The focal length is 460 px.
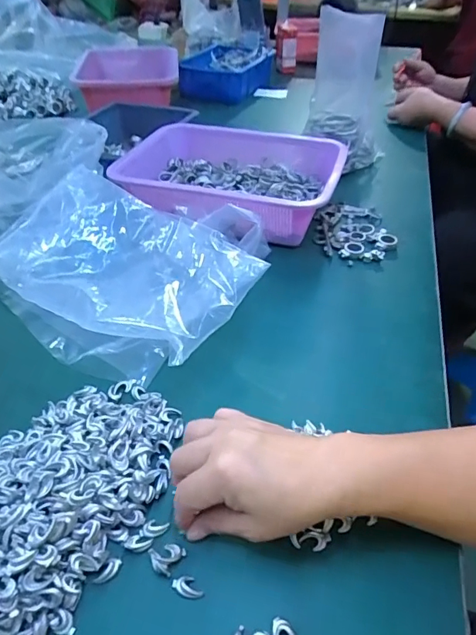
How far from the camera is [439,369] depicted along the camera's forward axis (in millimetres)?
444

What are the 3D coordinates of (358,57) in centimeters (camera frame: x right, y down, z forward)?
(21.6, -46.6, 81.8)

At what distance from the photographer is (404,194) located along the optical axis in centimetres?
69.7

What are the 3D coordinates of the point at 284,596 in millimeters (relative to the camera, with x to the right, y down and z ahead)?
(31, 183, 299)

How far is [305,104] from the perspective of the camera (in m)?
1.098

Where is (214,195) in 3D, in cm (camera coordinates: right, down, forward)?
(-3.0, -15.3, 57.1)

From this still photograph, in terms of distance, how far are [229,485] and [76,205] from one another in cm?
43.3

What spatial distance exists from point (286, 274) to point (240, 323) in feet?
0.367

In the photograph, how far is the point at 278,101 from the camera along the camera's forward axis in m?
1.100

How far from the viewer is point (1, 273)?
50.1 centimetres

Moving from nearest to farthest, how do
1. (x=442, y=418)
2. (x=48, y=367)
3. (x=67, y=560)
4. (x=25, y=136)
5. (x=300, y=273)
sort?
(x=67, y=560) → (x=442, y=418) → (x=48, y=367) → (x=300, y=273) → (x=25, y=136)

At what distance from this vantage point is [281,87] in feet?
3.526

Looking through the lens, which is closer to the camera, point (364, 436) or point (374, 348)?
point (364, 436)

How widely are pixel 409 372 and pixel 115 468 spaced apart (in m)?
0.290

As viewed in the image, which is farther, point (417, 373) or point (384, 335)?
point (384, 335)

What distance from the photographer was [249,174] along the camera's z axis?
700 millimetres

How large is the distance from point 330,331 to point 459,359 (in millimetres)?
796

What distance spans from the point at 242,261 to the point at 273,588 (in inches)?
11.98

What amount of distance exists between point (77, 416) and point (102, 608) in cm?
14.8

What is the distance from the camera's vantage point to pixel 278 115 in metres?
1.150

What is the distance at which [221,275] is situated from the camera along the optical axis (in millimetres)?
483

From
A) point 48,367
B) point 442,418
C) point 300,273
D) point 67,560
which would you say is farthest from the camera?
point 300,273

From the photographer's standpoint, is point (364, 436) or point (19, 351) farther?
point (19, 351)
